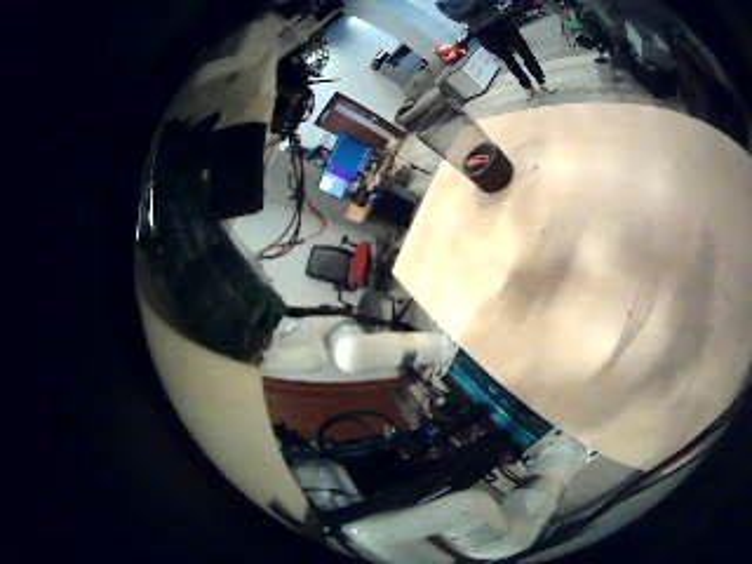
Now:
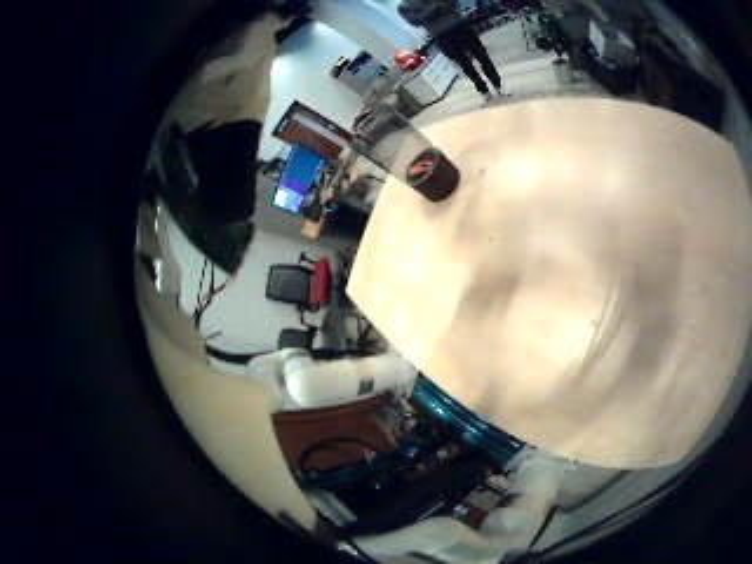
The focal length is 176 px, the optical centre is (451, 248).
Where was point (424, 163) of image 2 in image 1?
[481, 156]
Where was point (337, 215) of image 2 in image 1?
[382, 201]
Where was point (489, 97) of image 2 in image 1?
[533, 92]
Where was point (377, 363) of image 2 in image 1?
[420, 339]
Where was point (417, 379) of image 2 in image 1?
[455, 358]
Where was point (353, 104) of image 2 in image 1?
[395, 97]
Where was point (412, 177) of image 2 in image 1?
[469, 168]
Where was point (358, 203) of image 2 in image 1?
[402, 191]
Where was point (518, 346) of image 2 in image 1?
[558, 332]
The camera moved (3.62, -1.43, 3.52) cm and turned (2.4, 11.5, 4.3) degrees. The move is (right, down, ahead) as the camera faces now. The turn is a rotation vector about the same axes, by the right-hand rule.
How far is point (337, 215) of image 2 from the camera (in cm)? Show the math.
In image 1: (382, 201)
Lens distortion: too large to triangulate
Estimated depth ≈ 200.3 cm
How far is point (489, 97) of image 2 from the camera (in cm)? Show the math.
In image 1: (533, 92)
Lens distortion: too large to triangulate
Estimated depth ≈ 159.8 cm
